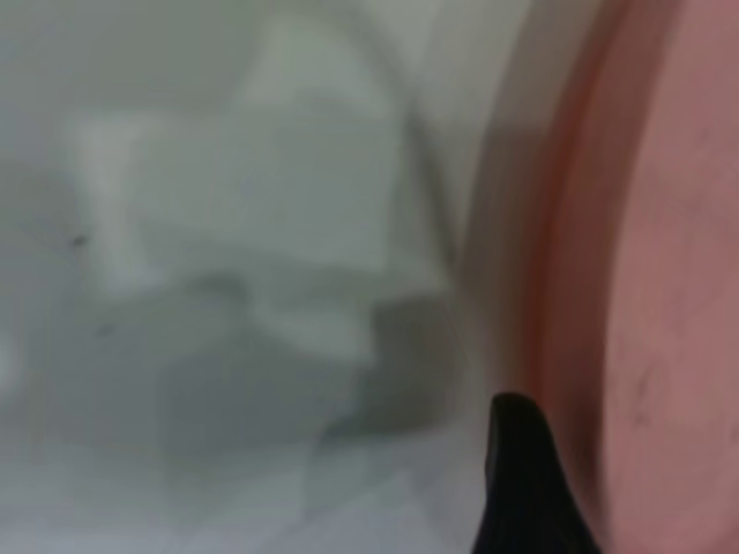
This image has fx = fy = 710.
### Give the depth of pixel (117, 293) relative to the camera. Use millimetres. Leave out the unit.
96

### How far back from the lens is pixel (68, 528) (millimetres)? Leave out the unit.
99

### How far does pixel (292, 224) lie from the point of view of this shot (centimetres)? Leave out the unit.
10.7

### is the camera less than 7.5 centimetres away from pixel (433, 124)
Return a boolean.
False

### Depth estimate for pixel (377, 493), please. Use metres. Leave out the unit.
0.128

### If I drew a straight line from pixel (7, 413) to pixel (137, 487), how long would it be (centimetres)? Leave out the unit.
2.1

